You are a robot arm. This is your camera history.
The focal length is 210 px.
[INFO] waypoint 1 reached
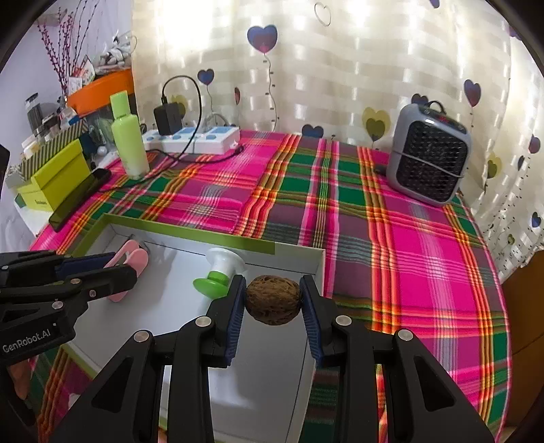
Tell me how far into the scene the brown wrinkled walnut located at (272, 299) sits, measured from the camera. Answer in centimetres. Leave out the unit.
10.1
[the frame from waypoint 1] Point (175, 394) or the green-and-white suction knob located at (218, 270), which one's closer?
point (175, 394)
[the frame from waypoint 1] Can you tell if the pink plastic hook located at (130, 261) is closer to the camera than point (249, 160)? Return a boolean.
True
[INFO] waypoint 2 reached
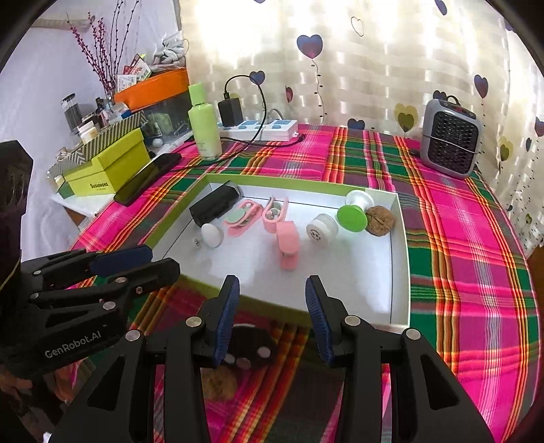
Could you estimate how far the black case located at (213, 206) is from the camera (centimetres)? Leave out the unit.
23.3
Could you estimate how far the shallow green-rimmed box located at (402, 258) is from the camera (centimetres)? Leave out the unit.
15.0
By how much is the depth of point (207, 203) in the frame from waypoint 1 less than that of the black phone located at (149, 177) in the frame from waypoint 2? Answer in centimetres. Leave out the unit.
10.6
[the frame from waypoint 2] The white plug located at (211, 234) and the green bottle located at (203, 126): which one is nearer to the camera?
white plug
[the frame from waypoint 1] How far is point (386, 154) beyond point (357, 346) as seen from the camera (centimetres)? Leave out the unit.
28.9
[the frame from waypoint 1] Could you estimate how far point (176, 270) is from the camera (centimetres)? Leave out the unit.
17.8
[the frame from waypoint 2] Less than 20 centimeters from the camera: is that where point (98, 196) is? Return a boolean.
False
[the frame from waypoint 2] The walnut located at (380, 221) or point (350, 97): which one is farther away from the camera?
point (350, 97)
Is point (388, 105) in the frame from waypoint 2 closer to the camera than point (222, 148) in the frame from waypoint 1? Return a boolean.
False
